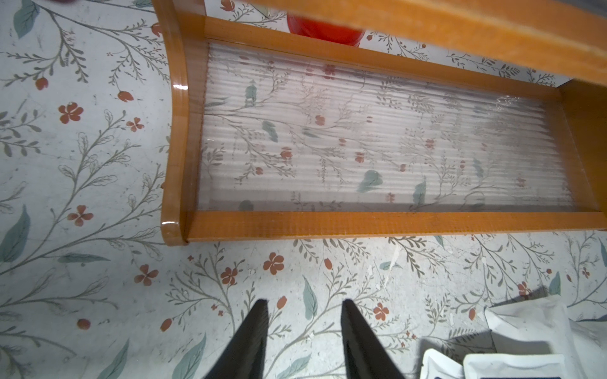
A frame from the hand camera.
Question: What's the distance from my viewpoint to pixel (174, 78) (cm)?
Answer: 14.0 centimetres

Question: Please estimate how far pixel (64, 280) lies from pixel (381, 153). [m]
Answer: 0.279 metres

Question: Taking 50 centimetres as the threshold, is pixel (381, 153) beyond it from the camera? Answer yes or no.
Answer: No

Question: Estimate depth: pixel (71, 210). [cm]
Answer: 15.4 centimetres

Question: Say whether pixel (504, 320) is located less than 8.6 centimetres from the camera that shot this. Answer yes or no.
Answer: No

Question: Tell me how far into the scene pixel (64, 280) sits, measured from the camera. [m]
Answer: 0.144 metres

